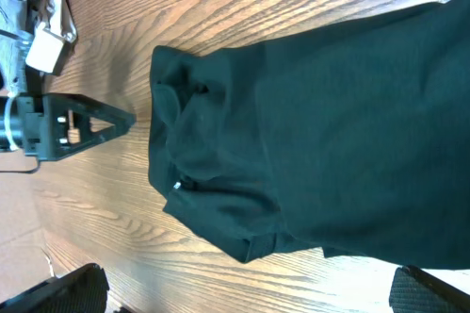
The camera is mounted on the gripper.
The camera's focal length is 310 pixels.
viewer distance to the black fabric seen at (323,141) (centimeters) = 21.4
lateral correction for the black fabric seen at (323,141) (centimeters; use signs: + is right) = 5.1
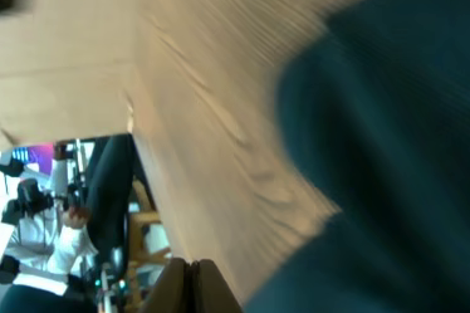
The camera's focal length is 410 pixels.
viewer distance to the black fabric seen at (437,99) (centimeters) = 14.1
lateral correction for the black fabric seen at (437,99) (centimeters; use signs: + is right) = 8.6
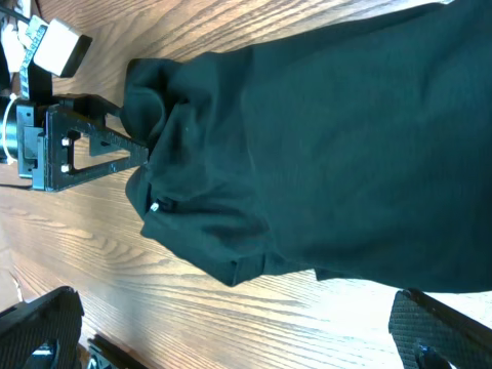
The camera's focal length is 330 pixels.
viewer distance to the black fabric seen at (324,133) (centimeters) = 22.5
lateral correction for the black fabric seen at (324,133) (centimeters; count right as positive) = 5.9
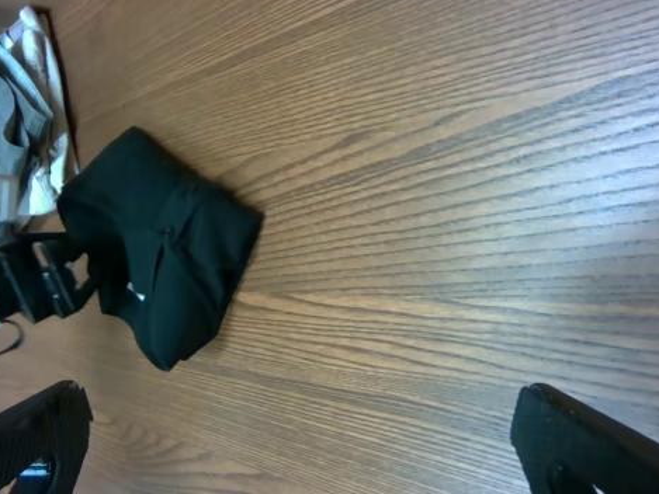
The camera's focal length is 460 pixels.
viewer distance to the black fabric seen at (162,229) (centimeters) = 40.1
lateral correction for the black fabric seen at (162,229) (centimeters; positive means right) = -12.4
